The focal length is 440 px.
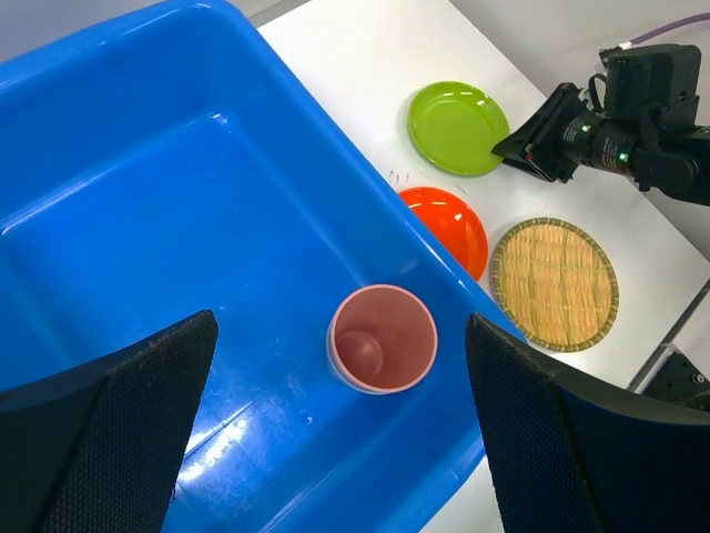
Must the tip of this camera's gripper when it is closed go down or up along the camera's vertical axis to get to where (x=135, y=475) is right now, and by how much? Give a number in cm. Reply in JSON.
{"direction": "down", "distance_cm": 2.9}

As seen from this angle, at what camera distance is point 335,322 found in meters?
0.343

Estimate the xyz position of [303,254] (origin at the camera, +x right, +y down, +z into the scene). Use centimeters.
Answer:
(-6.2, -1.9, 52.3)

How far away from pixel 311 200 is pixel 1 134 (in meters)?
0.302

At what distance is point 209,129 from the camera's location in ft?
1.795

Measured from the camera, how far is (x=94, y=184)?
1.642ft

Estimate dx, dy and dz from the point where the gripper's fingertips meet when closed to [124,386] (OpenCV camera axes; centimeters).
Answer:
(-4.2, 0.8, -5.9)

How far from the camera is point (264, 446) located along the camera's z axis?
1.491ft

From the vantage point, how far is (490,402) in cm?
11.7

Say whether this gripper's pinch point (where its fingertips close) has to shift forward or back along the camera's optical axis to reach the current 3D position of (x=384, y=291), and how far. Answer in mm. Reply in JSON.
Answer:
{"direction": "forward", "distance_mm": 219}

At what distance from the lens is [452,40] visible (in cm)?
67.4

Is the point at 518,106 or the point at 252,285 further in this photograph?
the point at 518,106

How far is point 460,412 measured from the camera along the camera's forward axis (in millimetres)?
404

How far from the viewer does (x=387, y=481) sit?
0.385 meters

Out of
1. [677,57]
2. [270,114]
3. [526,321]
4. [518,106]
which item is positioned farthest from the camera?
[518,106]

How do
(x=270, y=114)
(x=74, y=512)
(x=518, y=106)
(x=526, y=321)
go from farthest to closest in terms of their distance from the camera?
(x=518, y=106) → (x=526, y=321) → (x=270, y=114) → (x=74, y=512)

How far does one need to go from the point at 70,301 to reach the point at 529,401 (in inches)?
19.78

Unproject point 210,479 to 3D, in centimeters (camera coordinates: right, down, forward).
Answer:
(-14.6, 21.0, 43.7)

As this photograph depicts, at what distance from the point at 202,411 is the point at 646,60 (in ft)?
1.789

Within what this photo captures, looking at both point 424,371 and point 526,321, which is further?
point 526,321

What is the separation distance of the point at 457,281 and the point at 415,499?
0.183m

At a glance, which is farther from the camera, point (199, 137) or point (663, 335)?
point (663, 335)

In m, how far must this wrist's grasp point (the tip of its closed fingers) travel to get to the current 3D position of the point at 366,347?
0.335

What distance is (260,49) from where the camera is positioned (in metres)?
0.428

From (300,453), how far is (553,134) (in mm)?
461

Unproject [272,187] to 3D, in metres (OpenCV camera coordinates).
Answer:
(-0.103, -0.103, 0.541)

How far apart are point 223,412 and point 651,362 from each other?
0.543 metres
